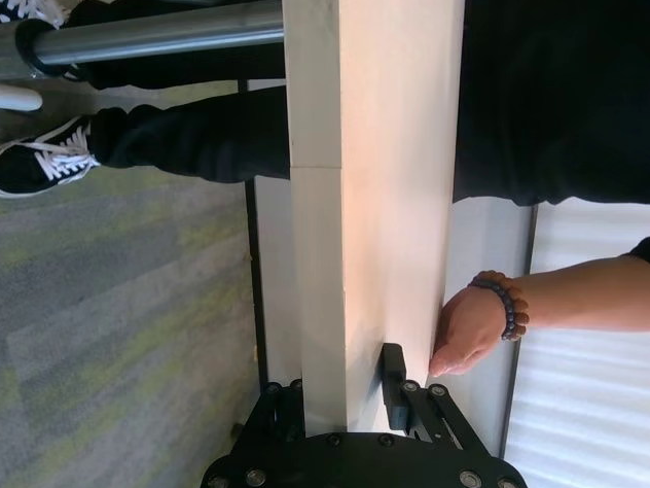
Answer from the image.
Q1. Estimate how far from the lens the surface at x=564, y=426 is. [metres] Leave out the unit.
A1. 1.404

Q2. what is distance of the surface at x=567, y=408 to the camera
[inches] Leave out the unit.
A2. 54.4

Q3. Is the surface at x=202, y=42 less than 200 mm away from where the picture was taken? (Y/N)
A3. N.

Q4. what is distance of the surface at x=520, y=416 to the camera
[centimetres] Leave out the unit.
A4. 144.4

